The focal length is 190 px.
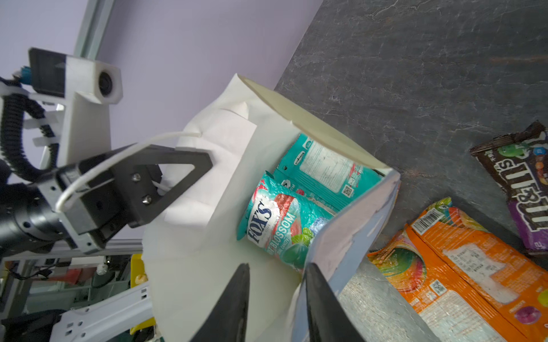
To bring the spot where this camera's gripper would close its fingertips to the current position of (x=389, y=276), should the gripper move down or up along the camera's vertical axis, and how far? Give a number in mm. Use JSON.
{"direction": "down", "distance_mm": 89}

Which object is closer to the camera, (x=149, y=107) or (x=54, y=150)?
(x=54, y=150)

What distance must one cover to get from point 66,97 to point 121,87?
4.1 cm

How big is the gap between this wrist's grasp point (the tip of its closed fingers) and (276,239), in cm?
11.5

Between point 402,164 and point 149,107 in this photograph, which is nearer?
point 402,164

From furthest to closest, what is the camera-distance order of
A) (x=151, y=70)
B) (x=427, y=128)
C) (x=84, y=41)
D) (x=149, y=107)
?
1. (x=149, y=107)
2. (x=151, y=70)
3. (x=84, y=41)
4. (x=427, y=128)

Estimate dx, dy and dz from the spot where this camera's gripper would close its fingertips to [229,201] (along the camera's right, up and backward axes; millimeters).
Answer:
(-49, 16, -108)

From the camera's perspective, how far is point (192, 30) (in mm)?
435

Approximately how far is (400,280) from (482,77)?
272 millimetres

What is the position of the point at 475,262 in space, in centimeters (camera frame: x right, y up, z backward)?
(21.0, -9.5, -20.1)

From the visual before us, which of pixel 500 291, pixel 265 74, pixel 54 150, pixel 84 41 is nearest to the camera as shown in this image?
pixel 54 150

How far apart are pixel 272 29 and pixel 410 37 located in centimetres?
33.3

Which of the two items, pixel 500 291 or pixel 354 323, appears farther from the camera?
pixel 354 323

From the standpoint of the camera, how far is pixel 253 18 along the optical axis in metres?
0.481

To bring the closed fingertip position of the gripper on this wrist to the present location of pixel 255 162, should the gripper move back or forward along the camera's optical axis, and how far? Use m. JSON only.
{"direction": "forward", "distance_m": 0.113}

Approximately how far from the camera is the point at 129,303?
1.130 ft

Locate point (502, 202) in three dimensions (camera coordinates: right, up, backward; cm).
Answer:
(26.1, -3.9, -22.0)

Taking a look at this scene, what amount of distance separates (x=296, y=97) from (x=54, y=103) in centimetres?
42.4

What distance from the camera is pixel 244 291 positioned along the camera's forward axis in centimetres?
8.0

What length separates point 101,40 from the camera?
354mm

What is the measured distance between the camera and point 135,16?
0.380 m

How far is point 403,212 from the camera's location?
0.282 meters

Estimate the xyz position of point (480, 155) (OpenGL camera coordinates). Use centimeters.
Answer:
(24.1, 1.1, -22.5)

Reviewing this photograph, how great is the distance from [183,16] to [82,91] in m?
0.369

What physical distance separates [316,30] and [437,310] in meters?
0.554

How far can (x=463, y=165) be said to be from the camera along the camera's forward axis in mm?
249

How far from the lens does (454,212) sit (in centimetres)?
22.7
